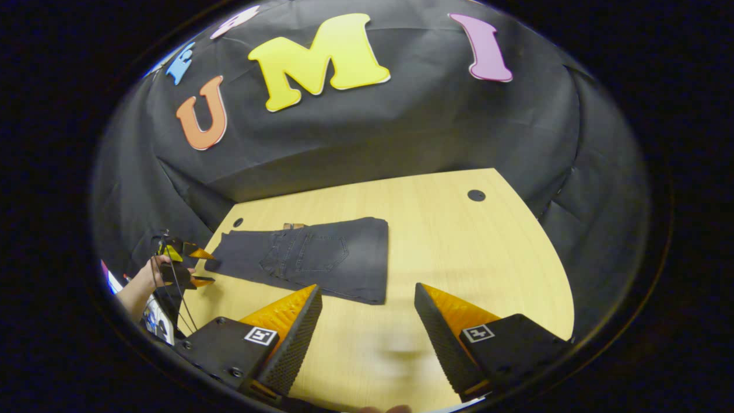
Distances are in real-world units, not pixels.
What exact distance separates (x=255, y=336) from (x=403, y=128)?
527 mm

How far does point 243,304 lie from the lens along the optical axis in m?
0.33

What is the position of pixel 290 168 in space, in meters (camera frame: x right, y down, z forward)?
(-0.250, -0.141, 0.569)

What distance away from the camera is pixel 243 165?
53.3 centimetres

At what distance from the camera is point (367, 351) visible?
0.22 m

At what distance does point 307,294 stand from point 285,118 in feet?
1.69

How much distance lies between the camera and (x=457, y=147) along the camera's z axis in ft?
1.61

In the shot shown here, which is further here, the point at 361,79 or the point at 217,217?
the point at 217,217

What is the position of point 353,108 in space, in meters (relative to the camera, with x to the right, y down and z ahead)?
(-0.034, -0.287, 0.421)

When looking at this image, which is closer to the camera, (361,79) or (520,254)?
(520,254)

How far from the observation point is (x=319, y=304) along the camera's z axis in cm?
13.3

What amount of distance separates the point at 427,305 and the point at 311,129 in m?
0.52

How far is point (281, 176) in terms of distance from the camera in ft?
1.95

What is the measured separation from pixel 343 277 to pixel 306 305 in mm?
225

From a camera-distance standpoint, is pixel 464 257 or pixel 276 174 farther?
pixel 276 174

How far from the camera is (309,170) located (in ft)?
1.90

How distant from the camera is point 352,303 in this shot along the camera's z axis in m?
0.31

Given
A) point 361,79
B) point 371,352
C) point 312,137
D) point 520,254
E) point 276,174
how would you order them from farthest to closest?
point 276,174
point 312,137
point 361,79
point 520,254
point 371,352

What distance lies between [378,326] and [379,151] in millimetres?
485

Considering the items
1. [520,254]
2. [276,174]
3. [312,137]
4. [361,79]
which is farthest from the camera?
[276,174]

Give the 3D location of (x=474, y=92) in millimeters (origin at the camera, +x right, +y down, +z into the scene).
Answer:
(290, -356, 357)

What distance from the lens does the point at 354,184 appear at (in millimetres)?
626

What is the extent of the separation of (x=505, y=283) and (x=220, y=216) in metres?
1.06
